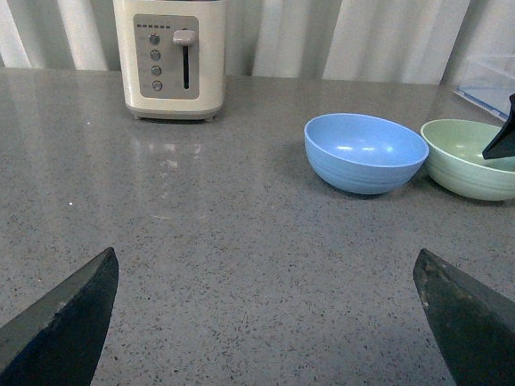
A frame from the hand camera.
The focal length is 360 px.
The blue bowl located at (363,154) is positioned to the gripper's right.
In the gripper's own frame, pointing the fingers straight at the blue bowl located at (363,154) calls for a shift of 16 centimetres right and 12 centimetres down.
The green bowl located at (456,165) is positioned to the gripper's right.
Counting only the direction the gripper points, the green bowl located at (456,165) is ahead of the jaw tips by 25 centimetres.
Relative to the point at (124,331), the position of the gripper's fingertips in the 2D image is higher.
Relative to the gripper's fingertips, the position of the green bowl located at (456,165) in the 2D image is higher.
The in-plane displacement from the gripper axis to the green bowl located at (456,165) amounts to 23 centimetres right and 9 centimetres down.
